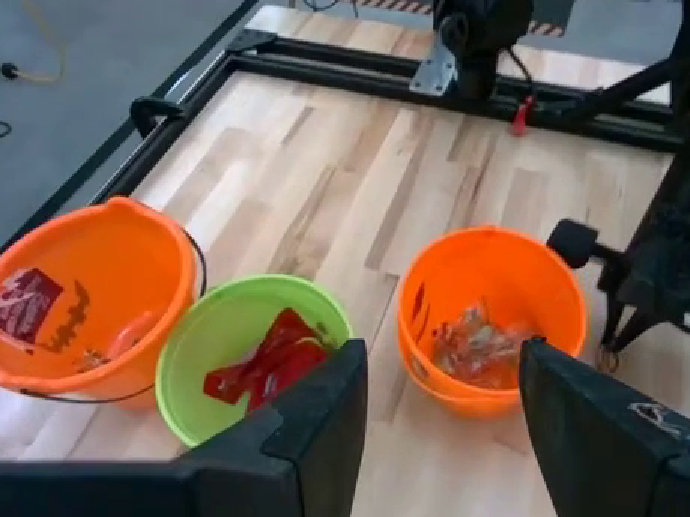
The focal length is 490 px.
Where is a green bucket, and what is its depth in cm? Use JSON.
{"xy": [221, 329], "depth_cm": 41.4}
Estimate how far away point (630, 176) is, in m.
0.60
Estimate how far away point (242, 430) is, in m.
0.07
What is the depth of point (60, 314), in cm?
43.7
